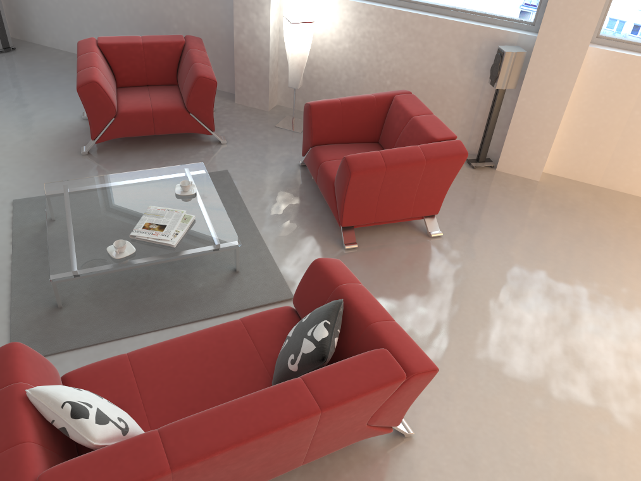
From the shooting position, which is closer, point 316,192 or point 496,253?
point 496,253

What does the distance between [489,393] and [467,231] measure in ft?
5.17

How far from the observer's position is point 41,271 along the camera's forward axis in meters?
3.74

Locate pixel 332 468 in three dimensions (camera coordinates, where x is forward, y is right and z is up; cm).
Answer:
(280, 6, -114)

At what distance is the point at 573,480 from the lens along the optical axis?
2.85 m

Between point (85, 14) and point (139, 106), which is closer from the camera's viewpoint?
point (139, 106)

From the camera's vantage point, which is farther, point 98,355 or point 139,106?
point 139,106

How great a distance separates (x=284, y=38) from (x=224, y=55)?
1.02 m

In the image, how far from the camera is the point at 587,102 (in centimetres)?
486

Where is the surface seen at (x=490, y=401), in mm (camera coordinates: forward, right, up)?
(3195, 965, -917)

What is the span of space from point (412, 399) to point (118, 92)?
4.04 meters

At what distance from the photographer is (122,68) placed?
5202 mm

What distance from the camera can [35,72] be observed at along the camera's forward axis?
627cm

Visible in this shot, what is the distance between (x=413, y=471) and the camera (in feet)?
9.26

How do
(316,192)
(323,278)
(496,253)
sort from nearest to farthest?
(323,278) → (496,253) → (316,192)

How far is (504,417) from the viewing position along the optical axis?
312 centimetres

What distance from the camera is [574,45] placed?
4.47m

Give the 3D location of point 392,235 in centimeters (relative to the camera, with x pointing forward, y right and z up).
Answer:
(437, 56, 4)

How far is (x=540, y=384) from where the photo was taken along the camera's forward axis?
3.32 meters

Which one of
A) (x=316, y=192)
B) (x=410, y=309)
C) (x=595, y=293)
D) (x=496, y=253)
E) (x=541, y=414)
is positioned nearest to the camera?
(x=541, y=414)

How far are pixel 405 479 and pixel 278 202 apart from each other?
8.16ft

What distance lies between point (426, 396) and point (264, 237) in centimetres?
172

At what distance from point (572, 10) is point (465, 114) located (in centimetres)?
129
